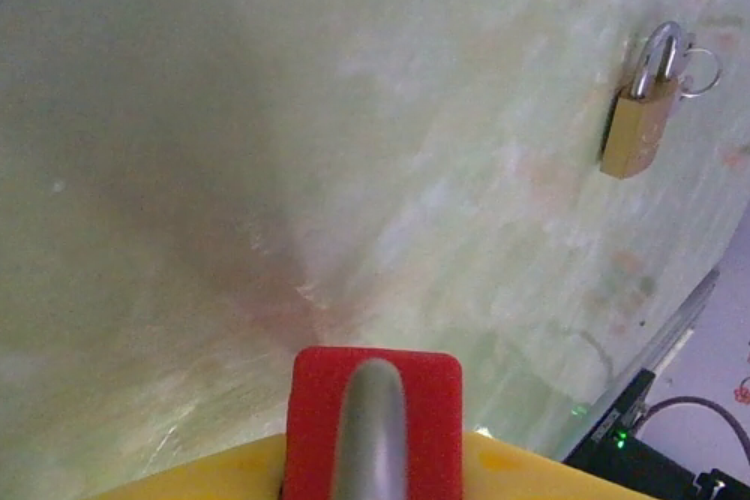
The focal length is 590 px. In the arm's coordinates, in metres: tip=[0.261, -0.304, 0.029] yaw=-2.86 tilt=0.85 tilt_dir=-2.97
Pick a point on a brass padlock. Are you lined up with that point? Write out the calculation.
Brass padlock: pixel (644, 104)
Going straight down, the gripper lands at: (297, 369)
Offset right in the picture ≈ 0.117 m
Offset up in the picture ≈ 0.019 m
Picture right, in the arm's axes = (cos(yaw), sin(yaw)) = (cos(-2.86), sin(-2.86)) = (-0.961, -0.278)
Picture up, in the arm's axes = (-sin(yaw), cos(yaw)) = (0.278, -0.961)
Move = offset right × picture right + offset up × picture up = 0.117 × (-0.961, -0.278) + 0.019 × (0.278, -0.961) = (-0.107, -0.051) m
Goal = tip + move = (0.261, -0.304) + (-0.107, -0.051) = (0.154, -0.355) m
Length of the move = √((-0.107)² + (-0.051)²) = 0.119 m
Lined up (within 0.02 m)? 0.119 ≥ 0.02, so no
